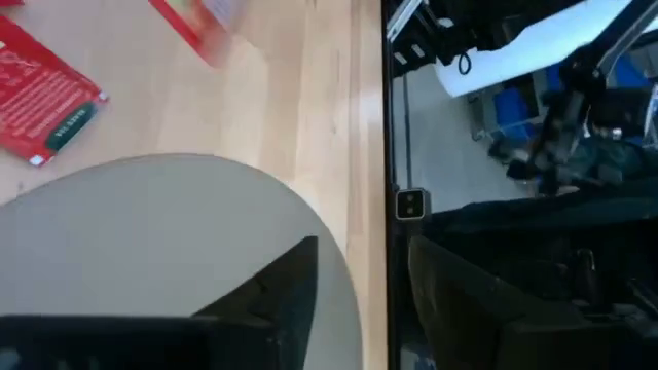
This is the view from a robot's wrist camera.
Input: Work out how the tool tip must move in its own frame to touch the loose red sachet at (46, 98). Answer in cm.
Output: 18.1 centimetres to the left, 3.9 centimetres up and 10.6 centimetres forward
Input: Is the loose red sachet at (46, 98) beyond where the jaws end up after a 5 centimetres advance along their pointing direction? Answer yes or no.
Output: yes
